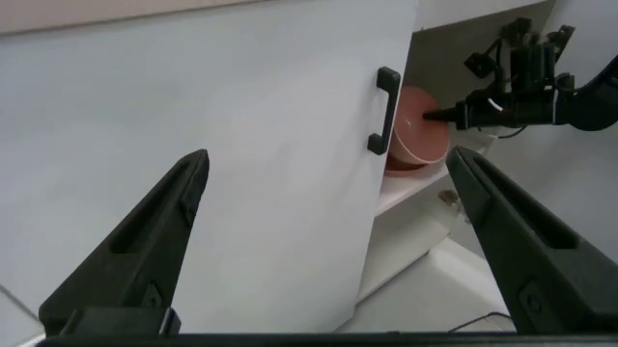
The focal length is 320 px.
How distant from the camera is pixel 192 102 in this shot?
0.198 metres

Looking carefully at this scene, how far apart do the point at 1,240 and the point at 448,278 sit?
949 mm

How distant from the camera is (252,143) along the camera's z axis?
24.6 centimetres

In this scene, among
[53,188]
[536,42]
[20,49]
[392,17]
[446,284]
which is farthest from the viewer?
[446,284]

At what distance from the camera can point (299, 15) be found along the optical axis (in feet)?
0.682

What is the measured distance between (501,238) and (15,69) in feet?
0.683

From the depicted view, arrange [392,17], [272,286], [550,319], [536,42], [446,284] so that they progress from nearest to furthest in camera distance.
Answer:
[550,319] → [392,17] → [272,286] → [536,42] → [446,284]

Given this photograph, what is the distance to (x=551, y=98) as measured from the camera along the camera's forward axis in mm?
476

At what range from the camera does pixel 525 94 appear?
0.496 meters

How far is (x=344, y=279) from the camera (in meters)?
0.529

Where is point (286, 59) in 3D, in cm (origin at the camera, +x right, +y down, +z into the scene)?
(-1.7, -8.5, 22.1)

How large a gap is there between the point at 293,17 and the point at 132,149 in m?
0.132

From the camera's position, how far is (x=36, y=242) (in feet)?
0.619

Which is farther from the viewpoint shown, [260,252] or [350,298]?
[350,298]

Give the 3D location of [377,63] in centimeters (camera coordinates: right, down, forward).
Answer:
(6.0, -10.5, 28.2)

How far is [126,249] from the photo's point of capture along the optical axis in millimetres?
84

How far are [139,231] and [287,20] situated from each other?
16.9cm

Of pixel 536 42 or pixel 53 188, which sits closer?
pixel 53 188

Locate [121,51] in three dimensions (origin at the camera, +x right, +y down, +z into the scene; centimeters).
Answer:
(-9.7, -6.6, 16.0)

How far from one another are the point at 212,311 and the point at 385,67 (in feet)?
1.004

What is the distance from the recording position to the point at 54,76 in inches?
5.89

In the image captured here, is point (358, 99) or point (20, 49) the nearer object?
point (20, 49)
